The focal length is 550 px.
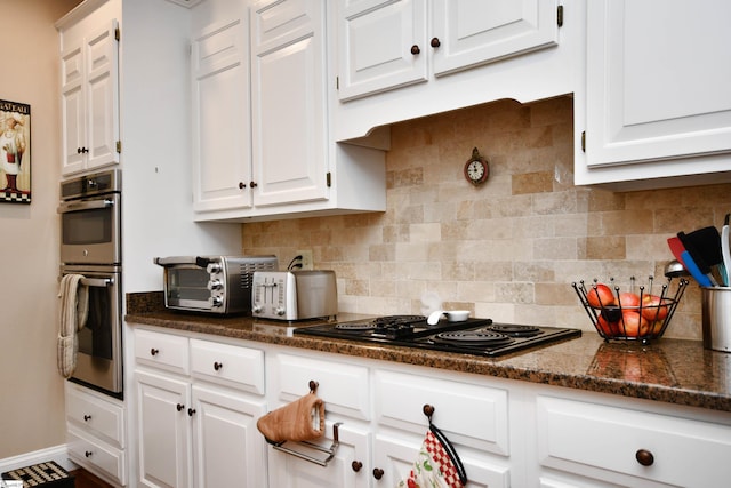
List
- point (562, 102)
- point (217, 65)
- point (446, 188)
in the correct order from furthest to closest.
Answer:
1. point (217, 65)
2. point (446, 188)
3. point (562, 102)

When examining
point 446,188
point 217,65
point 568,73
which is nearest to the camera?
point 568,73

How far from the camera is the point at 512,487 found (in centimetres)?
135

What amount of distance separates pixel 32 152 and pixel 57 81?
1.50 feet

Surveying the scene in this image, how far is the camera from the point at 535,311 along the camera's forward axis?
1.97m

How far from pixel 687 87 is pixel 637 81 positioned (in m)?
0.12

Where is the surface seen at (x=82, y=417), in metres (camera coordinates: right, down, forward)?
(-1.55, 0.95, 2.99)

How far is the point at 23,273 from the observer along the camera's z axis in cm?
308

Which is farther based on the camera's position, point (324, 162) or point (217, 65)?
point (217, 65)

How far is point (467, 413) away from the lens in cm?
141

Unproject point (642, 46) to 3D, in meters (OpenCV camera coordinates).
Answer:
(0.71, -0.51, 1.40)

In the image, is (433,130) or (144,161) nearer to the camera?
(433,130)

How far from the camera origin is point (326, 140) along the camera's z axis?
7.25 ft

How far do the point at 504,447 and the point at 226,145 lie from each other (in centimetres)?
196

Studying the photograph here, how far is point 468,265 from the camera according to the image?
2.15 m

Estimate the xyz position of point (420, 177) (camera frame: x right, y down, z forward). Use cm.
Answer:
(23, -28, 231)

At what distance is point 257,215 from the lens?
2.57m

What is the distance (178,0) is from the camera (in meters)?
2.84

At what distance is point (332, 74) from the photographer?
2.17m

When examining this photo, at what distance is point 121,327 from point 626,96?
238cm

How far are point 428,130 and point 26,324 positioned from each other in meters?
2.51

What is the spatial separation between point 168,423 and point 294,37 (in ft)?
5.83

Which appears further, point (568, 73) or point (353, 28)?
point (353, 28)
